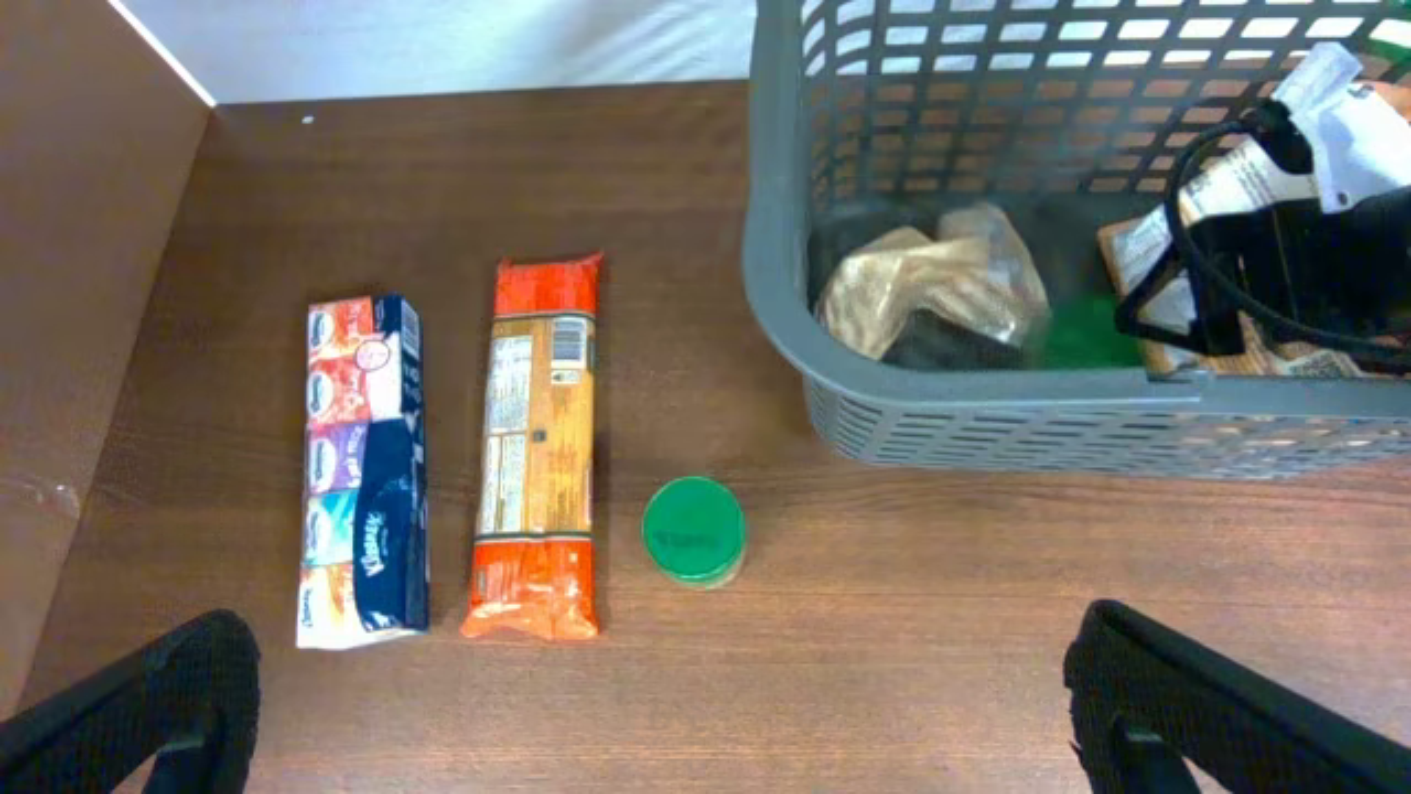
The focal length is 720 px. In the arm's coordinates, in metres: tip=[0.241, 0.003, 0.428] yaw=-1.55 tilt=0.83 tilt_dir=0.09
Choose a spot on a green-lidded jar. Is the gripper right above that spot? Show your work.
Green-lidded jar: at (693, 521)
Going straight down, the gripper lands at: (748, 673)
Gap right in the picture ≈ -0.033 m
Gap up in the picture ≈ 0.092 m
Picture right, in the arm's axes = (cos(yaw), sin(yaw)) = (cos(-1.55), sin(-1.55)) = (0.021, -1.000)
Picture up, in the arm's axes = (-sin(yaw), cos(yaw)) = (1.000, 0.021)
Move = gap right · picture right + gap up · picture up = -0.033 · (0.021, -1.000) + 0.092 · (1.000, 0.021) = (0.091, 0.035) m
New position = tip + move = (0.241, 0.003) + (0.091, 0.035) = (0.332, 0.038) m
Distance to move = √(0.091² + 0.035²) = 0.097 m
Lined up (within 0.02 m)? 0.097 ≥ 0.02, so no
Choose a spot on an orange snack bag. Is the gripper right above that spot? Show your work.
Orange snack bag: at (532, 563)
Going straight down, the gripper lands at: (748, 673)
Gap right in the picture ≈ -0.154 m
Gap up in the picture ≈ 0.073 m
Picture right, in the arm's axes = (cos(yaw), sin(yaw)) = (cos(-1.55), sin(-1.55)) = (0.021, -1.000)
Picture up, in the arm's axes = (-sin(yaw), cos(yaw)) = (1.000, 0.021)
Move = gap right · picture right + gap up · picture up = -0.154 · (0.021, -1.000) + 0.073 · (1.000, 0.021) = (0.070, 0.156) m
New position = tip + move = (0.241, 0.003) + (0.070, 0.156) = (0.311, 0.159) m
Distance to move = √(0.070² + 0.156²) = 0.171 m
Lined up (within 0.02 m)? 0.171 ≥ 0.02, so no
